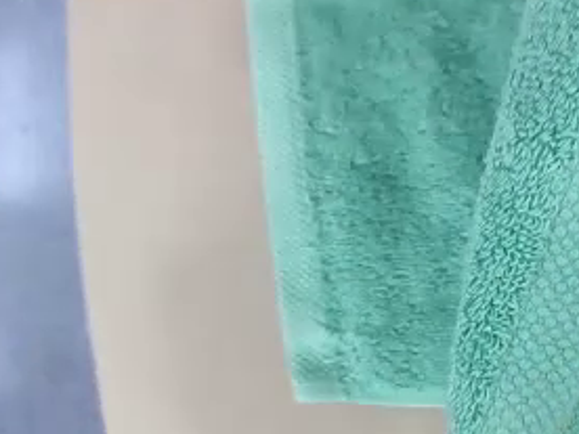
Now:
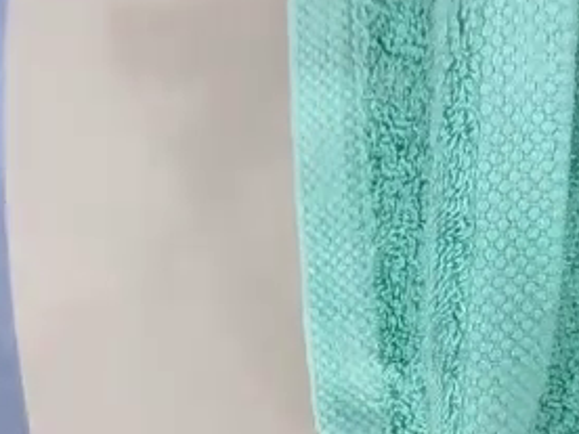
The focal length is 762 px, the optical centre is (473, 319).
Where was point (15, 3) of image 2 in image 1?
[79, 93]
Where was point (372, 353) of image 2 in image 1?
[323, 326]
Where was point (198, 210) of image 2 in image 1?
[210, 235]
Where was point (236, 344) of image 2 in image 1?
[238, 323]
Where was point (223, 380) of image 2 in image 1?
[231, 348]
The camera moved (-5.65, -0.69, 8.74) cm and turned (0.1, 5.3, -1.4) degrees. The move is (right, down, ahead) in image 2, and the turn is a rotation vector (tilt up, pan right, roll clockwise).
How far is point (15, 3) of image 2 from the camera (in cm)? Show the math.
Same point in image 1: (79, 93)
Lens distortion: too large to triangulate
Estimated depth ≈ 18.4 cm
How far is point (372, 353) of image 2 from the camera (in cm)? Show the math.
Same point in image 1: (323, 326)
Lens distortion: small
Corrected for the turn = (323, 326) rotated by (-0.1, -5.3, 1.4) degrees = (248, 323)
Disparity in x = 248 - 372 = -124 px
Pixels from centre = 248 - 473 = -225 px
Depth = (focal length * move right - pixels from centre * move ahead) / disparity = (762 * (-5.65) - (-225) * 8.74) / (-124) = (-4305.3 - (-1966.5)) / (-124) = -2338.8 / (-124) = 18.9 cm
